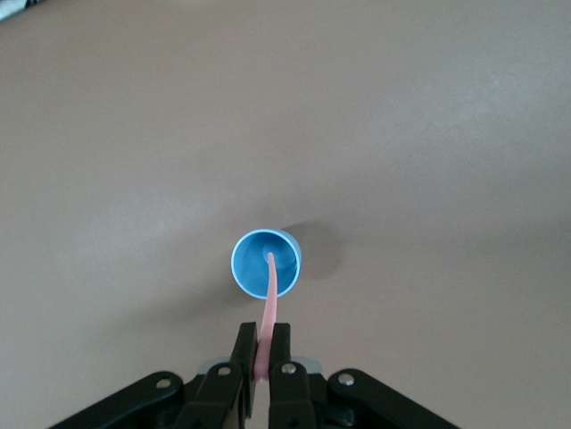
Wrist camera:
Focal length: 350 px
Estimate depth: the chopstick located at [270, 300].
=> Roughly 19.4 centimetres.
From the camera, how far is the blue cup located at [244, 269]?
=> Roughly 41.2 centimetres.
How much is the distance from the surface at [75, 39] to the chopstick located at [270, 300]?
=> Roughly 53.8 centimetres.
